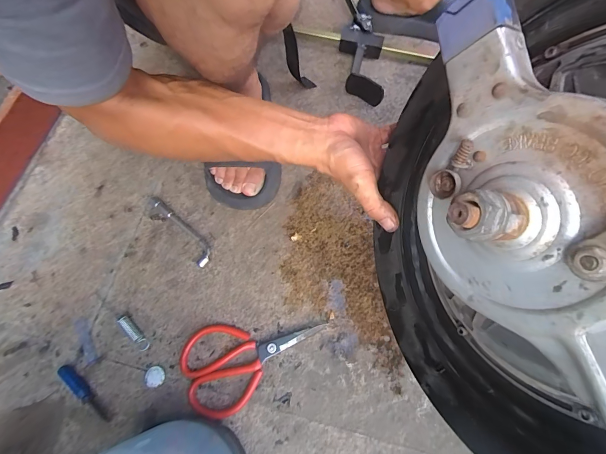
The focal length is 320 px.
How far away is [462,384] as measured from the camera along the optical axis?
24.1 cm

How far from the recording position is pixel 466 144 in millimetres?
174

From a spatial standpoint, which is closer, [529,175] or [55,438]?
[529,175]

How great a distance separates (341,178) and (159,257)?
315 millimetres

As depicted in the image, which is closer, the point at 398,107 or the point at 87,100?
the point at 87,100

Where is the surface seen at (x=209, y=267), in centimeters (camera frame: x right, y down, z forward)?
(-13.5, 5.8, 46.5)

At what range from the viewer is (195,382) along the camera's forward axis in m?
0.41

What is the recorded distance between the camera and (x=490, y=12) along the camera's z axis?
0.534 feet

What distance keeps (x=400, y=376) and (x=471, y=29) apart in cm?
38.2

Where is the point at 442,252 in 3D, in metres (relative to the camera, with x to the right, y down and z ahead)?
(0.088, 0.016, 0.203)

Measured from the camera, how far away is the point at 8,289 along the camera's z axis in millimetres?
458

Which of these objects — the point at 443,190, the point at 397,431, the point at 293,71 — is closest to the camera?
the point at 443,190

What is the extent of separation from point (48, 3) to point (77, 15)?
0.02 m

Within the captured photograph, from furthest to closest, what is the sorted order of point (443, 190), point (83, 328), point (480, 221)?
point (83, 328) > point (443, 190) > point (480, 221)

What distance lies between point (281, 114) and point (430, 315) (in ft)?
0.78

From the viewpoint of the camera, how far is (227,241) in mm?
480

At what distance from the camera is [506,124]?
0.16 meters

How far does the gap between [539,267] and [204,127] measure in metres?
0.28

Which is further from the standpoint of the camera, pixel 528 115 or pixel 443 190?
pixel 443 190

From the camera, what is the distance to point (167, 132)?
0.30 metres

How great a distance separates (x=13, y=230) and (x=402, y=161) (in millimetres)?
571

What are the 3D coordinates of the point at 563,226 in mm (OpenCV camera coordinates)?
(118, 0, 145)

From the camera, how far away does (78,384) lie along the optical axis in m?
0.40
